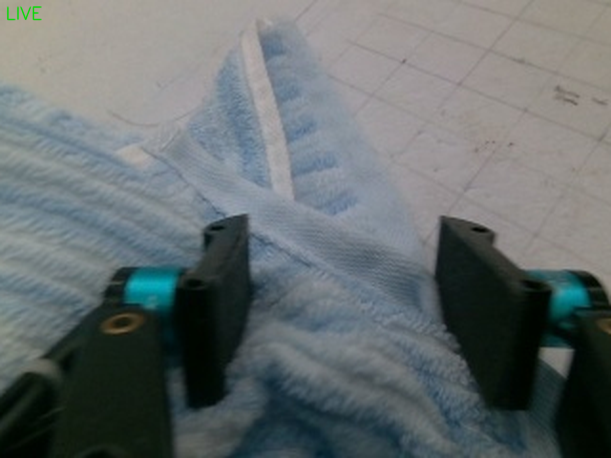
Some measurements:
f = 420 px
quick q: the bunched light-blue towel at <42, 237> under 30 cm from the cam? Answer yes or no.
Yes
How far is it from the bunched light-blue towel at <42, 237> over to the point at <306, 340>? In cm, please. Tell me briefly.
Approximately 9.1 cm.
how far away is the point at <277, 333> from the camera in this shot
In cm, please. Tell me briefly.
The depth is 9.4 cm.
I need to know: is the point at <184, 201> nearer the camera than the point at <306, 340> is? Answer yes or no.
No
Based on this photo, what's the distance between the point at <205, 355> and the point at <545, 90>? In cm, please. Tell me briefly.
My estimate is 13.9 cm.
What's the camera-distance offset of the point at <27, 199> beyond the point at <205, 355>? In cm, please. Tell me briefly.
About 6.2 cm further away.
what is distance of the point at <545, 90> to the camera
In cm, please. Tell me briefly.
It's roughly 14.1 cm from the lens.
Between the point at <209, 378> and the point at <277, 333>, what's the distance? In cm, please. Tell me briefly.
It comes to 2.1 cm.
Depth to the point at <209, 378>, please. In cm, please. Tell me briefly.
Estimated at 7.6 cm.
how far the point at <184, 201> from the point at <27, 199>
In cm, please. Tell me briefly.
It comes to 5.3 cm.
